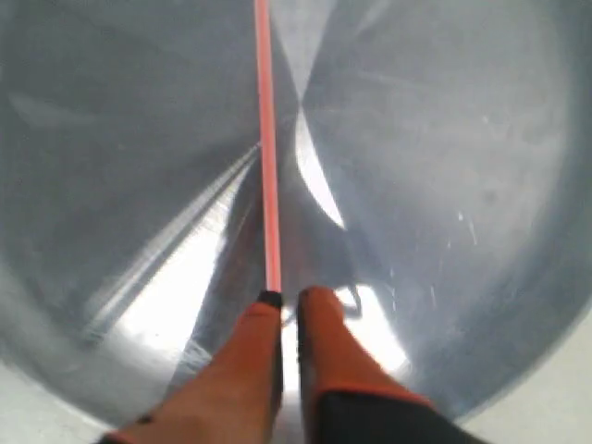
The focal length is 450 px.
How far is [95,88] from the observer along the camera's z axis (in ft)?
0.53

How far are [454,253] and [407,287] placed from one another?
0.02 meters

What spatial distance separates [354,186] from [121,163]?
0.09 meters

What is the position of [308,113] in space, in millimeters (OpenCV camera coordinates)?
(5, -33, 169)

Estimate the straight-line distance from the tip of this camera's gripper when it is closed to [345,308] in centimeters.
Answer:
5.7

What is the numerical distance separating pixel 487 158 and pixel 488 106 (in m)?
0.02

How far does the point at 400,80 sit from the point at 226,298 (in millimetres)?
104

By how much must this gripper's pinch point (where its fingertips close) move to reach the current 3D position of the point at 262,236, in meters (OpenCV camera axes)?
(-0.012, -0.020, 0.048)

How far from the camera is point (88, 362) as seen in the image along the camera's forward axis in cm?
16.2

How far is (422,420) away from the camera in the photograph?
0.07 meters

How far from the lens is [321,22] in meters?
0.17

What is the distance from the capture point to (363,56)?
170mm

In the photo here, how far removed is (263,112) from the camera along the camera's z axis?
0.17 metres

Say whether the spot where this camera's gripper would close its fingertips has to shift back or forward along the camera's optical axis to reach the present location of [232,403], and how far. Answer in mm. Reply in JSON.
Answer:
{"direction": "back", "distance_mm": 52}

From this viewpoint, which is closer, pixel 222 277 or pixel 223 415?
pixel 223 415

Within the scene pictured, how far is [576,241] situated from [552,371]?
0.05 m

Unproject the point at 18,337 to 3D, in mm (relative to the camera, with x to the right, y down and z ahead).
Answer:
(-98, 47, 163)

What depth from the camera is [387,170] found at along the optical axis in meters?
0.17

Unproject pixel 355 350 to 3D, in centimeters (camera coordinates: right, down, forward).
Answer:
(1.2, 2.8, 8.7)

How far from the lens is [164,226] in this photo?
0.541 feet

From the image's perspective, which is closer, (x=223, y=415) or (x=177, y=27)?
(x=223, y=415)

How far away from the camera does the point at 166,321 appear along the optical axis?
0.547 feet

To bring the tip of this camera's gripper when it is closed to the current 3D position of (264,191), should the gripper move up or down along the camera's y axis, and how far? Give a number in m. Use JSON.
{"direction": "up", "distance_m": 0.036}

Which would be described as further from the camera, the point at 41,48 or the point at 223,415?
the point at 41,48
